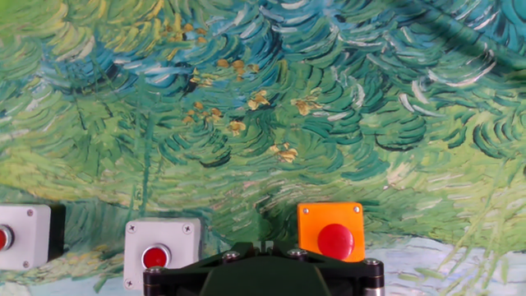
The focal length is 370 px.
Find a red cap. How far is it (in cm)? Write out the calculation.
Location: (334, 237)
Edges: (318, 236), (353, 246)
Size in pixels = √((353 - 318)² + (246 - 236)²) = 36 px
Real size ≈ 3.9 cm
Distance = focal length × real size / size in pixels = 370 × 3.9 / 36 = 40.1 cm
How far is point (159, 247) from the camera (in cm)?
39.3
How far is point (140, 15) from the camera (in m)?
0.505
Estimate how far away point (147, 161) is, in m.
0.491
